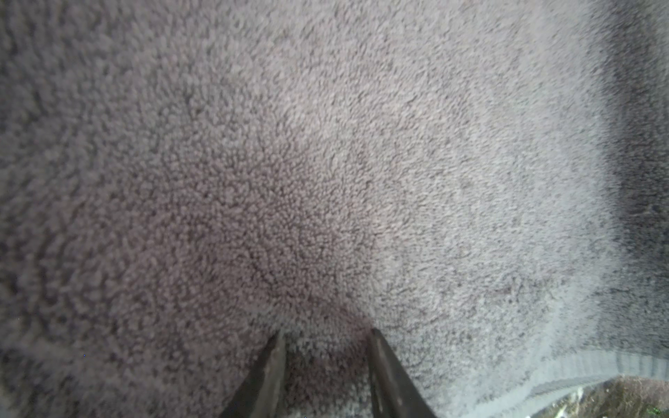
Q: Give me the depth of the surface at (x=480, y=56).
(a) 10.6 cm
(b) 19.7 cm
A: a
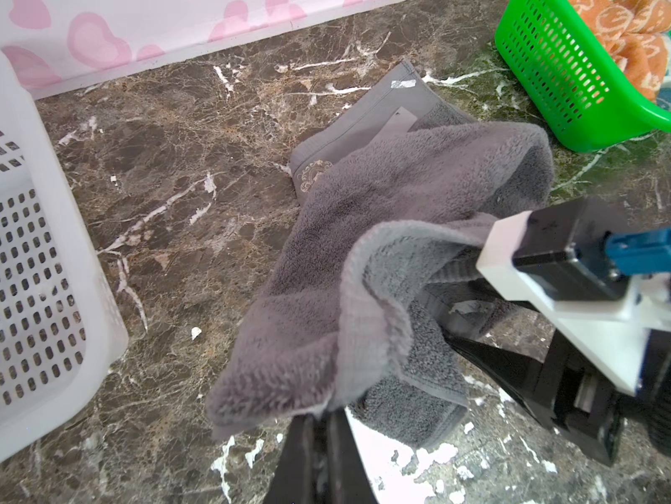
Q: Give me the depth of the surface at (x=438, y=91).
(a) 36.7 cm
(b) 12.0 cm
(c) 64.2 cm
(d) 21.0 cm
A: a
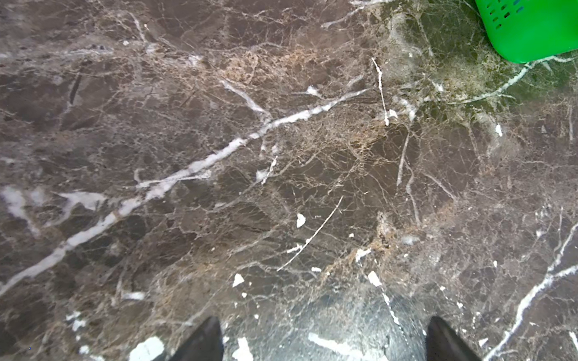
Q: Give me the depth of the surface at (x=469, y=255).
(a) 12.2 cm
(b) 22.4 cm
(c) 41.3 cm
A: b
